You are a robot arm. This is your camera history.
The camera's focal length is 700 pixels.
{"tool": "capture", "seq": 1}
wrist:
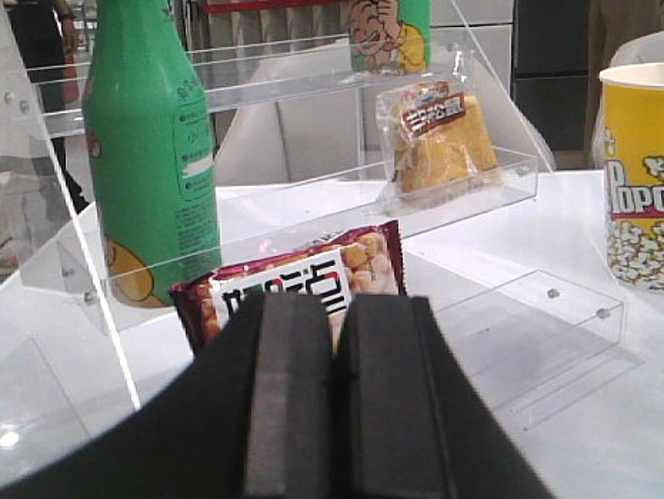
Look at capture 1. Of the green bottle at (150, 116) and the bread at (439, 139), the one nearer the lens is the green bottle.
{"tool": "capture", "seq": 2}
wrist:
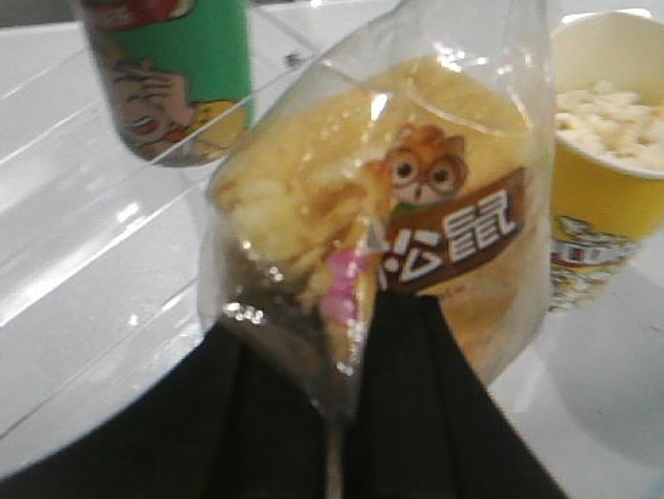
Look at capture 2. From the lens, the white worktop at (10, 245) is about 52.6 cm away.
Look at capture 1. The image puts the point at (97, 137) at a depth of 35.9 cm.
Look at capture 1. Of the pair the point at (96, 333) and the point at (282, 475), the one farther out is the point at (96, 333).
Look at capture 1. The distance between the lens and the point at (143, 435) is 7.9 cm.
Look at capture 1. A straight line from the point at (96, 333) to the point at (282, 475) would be 54.4 cm long.
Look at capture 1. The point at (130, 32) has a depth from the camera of 34.6 cm.
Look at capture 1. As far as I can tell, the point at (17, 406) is 49.0 cm from the camera.
